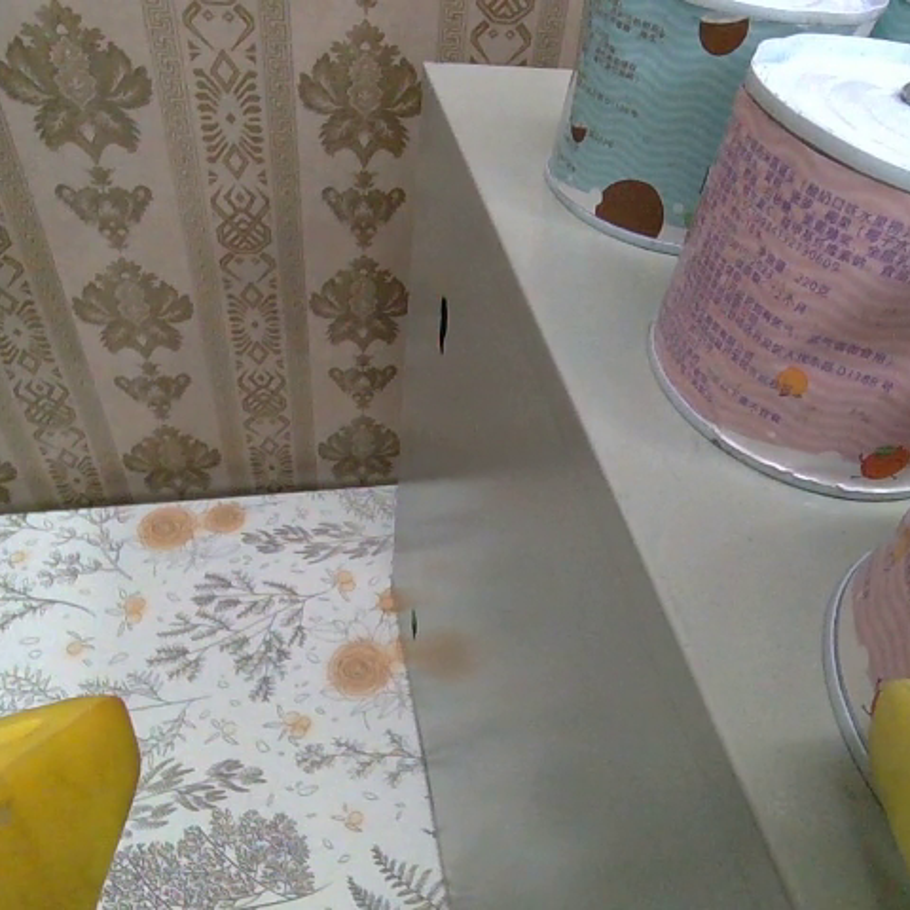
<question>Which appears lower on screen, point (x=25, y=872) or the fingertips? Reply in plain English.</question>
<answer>Point (x=25, y=872) is lower in the image.</answer>
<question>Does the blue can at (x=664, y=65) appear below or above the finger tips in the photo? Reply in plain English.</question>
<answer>The blue can at (x=664, y=65) appears above the finger tips in the photo.</answer>
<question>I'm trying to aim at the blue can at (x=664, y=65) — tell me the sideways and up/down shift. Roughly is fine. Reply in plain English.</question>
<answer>Shift it 2 inches right and 3 inches up.</answer>
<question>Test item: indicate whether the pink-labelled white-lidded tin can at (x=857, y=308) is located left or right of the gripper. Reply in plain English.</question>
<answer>For the pink-labelled white-lidded tin can at (x=857, y=308), it's right.</answer>
